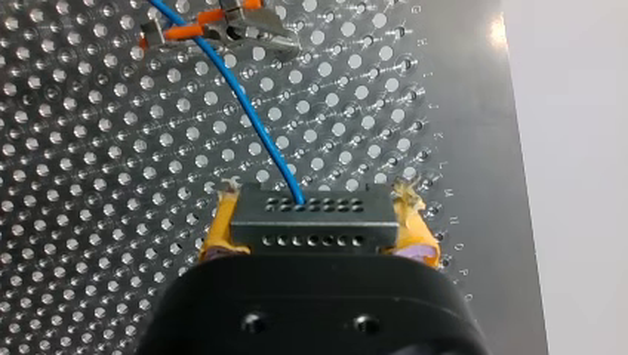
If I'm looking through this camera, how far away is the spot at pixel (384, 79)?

319 millimetres

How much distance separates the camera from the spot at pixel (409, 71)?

316 millimetres

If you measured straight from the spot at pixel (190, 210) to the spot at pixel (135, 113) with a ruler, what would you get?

86 millimetres

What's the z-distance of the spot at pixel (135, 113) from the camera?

342 millimetres

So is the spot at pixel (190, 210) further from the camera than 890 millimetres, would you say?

No

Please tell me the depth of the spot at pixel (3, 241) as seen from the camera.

381 millimetres

